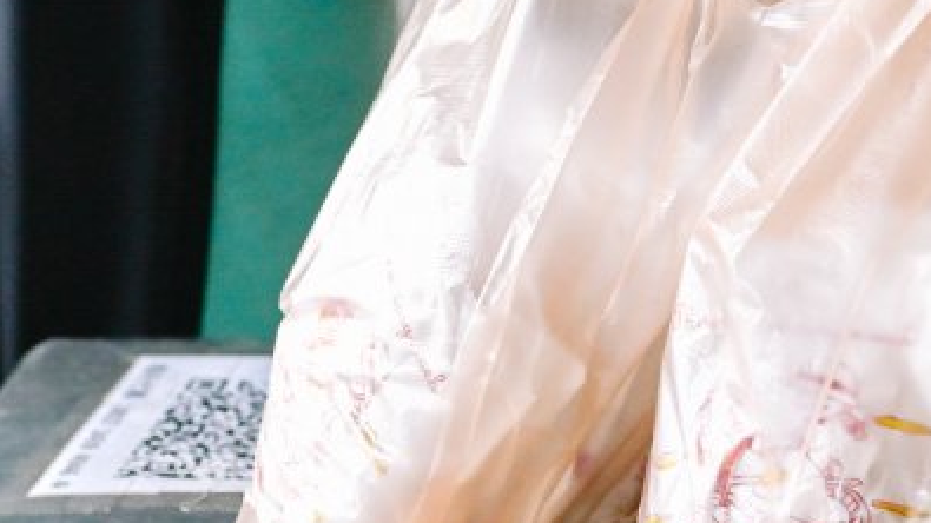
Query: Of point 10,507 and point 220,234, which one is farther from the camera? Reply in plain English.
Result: Point 220,234 is the more distant one.
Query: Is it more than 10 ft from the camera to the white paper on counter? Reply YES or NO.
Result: NO.
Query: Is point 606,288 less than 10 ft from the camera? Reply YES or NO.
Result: YES.
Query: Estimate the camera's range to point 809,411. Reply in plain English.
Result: 4 ft.
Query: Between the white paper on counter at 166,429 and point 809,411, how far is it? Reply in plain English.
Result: Roughly 1 ft.
